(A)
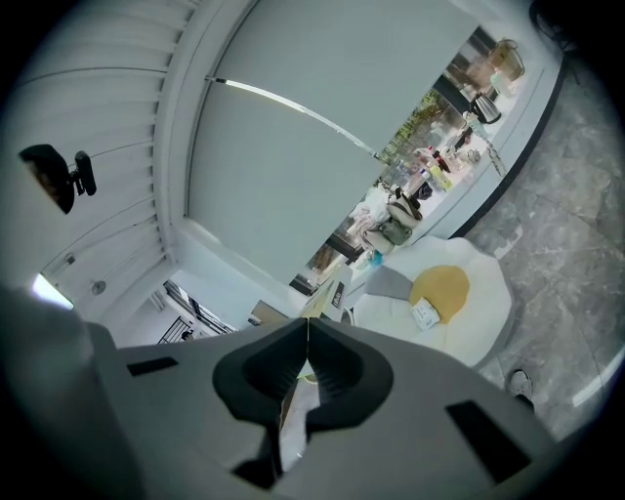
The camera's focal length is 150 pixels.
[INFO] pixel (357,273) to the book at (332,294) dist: 1.18 m
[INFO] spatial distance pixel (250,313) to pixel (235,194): 2.01 m
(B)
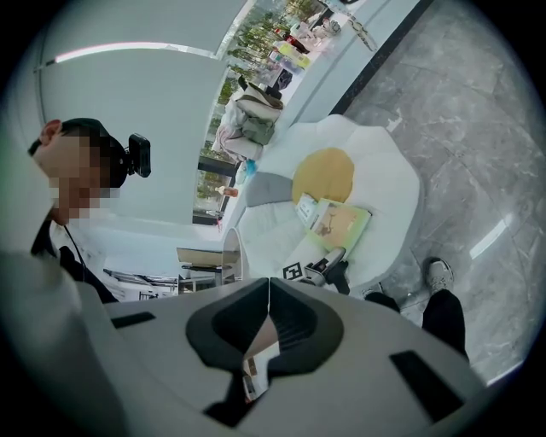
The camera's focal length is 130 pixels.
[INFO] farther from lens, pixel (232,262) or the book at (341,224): Pixel (232,262)
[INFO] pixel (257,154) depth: 0.81 m
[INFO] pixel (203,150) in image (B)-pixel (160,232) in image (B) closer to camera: Pixel (203,150) in image (B)
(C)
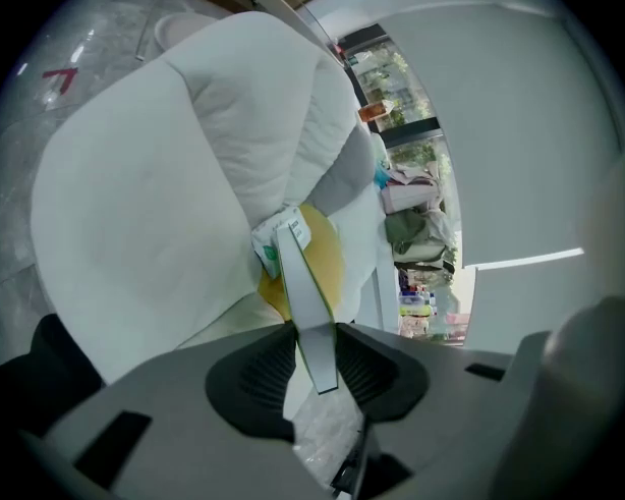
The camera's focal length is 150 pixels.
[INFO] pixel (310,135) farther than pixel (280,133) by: 0.09 m
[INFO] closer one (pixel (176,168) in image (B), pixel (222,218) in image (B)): Pixel (176,168) in image (B)
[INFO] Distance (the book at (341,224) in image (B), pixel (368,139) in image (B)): 0.35 m
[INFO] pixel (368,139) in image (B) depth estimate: 0.38 m
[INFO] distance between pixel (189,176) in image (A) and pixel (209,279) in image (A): 1.62 m
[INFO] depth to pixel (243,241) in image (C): 0.24 m
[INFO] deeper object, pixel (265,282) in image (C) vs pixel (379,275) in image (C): Pixel (379,275) in image (C)
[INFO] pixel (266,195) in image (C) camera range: 0.28 m
